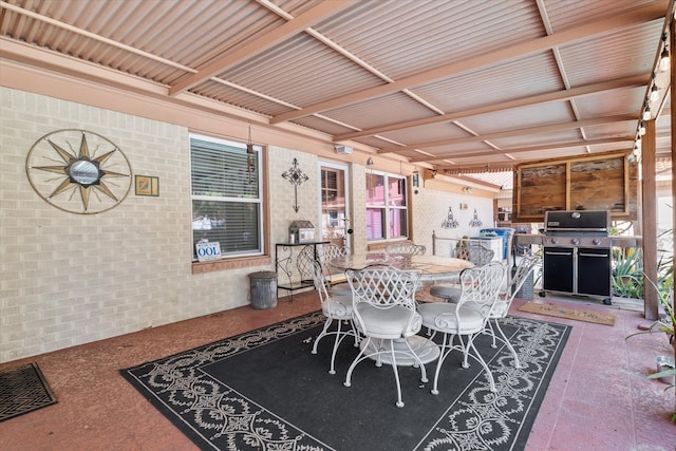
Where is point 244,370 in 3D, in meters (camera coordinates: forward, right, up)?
(2.86, -0.80, -1.24)

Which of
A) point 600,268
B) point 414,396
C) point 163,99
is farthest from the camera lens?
point 600,268

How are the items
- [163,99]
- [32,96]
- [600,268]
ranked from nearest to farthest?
[32,96] < [163,99] < [600,268]

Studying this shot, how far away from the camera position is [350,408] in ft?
7.40

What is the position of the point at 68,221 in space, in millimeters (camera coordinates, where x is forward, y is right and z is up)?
(3361, -2720, 43)

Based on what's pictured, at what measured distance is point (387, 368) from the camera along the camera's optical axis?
112 inches

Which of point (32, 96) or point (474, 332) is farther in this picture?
point (32, 96)

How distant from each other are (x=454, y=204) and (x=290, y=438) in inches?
402

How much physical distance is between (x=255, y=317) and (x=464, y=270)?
114 inches

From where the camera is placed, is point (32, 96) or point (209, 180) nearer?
point (32, 96)

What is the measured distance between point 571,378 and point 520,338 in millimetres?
866

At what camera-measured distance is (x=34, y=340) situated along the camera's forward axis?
3.18 metres

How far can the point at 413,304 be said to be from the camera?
2.53m

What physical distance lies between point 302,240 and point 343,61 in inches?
112

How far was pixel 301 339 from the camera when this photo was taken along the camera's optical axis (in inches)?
140

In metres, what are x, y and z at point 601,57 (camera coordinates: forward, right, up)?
(3.22, 2.54, 1.62)

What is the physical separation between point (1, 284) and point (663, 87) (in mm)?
6578

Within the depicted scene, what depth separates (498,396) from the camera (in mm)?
2381

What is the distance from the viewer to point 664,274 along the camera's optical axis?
4672mm

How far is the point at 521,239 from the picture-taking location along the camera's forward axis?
558cm

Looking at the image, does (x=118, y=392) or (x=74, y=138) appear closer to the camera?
(x=118, y=392)

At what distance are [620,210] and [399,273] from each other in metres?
5.27

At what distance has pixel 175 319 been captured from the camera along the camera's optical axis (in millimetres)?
4172
